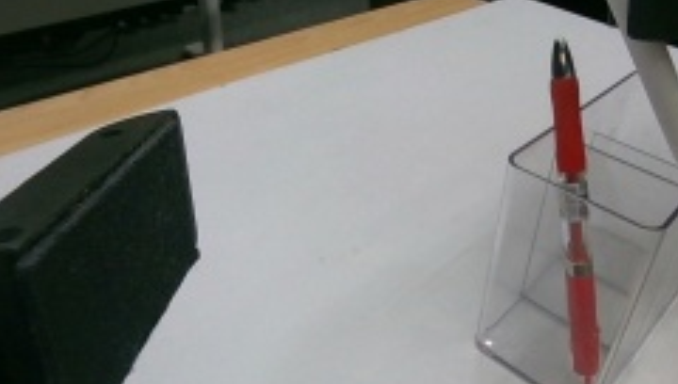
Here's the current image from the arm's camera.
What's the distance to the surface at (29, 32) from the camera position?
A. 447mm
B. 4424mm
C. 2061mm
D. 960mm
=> C
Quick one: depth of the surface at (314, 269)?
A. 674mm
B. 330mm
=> B
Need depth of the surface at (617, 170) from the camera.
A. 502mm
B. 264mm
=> B
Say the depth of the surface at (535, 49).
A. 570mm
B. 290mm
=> A
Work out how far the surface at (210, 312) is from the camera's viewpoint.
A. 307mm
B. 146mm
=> A
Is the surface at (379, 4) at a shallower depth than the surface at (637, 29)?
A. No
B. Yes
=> A
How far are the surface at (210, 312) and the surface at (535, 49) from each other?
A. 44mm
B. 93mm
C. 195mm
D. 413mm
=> D
